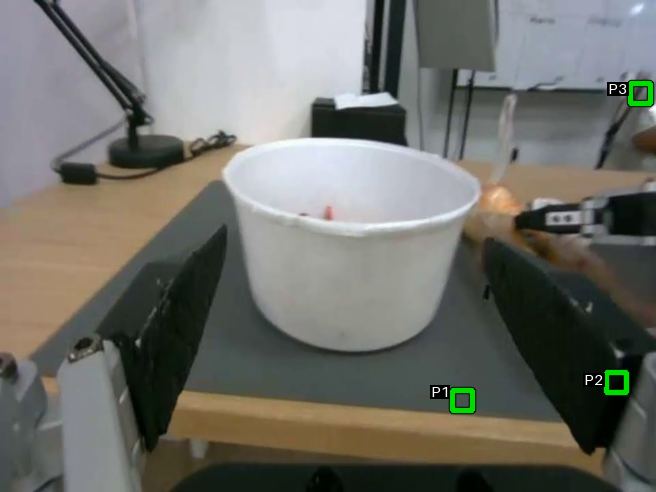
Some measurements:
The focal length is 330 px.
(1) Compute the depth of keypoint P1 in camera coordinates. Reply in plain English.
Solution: 24.0cm.
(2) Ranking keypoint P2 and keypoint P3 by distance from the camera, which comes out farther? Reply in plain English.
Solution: Keypoint P3 is further.
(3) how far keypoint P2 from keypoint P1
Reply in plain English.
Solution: It's about 18.4cm.
